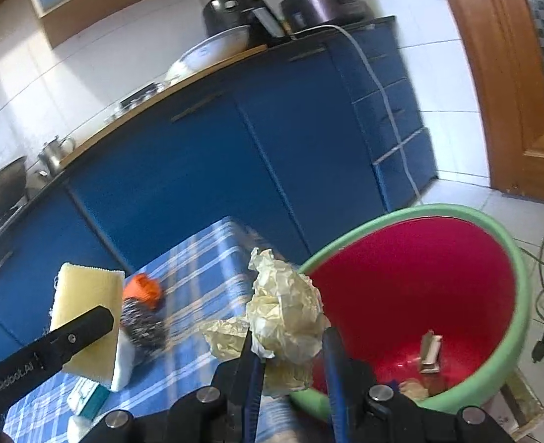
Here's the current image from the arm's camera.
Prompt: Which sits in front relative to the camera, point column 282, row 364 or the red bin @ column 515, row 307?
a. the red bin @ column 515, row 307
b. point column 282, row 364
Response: b. point column 282, row 364

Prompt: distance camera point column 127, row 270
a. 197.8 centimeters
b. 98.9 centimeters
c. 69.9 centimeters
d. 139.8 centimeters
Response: c. 69.9 centimeters

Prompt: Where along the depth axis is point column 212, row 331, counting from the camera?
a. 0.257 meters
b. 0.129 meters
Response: b. 0.129 meters

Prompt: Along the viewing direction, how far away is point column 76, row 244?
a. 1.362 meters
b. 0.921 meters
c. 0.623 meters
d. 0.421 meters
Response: c. 0.623 meters

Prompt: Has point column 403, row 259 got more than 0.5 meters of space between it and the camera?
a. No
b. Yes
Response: a. No

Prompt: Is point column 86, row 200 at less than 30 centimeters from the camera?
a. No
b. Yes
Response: a. No

